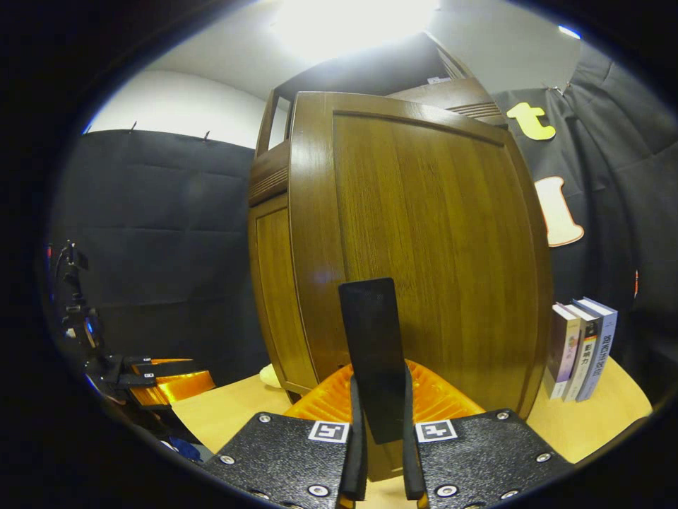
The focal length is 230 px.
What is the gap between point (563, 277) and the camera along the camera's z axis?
0.433m

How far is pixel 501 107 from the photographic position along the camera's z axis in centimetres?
58.0

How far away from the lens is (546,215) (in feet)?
1.581

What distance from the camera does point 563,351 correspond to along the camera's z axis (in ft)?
0.661

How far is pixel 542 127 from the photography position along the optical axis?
465mm

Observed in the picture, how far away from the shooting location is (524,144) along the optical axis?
529 mm

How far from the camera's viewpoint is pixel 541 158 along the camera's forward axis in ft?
1.593

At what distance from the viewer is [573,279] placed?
0.407 m
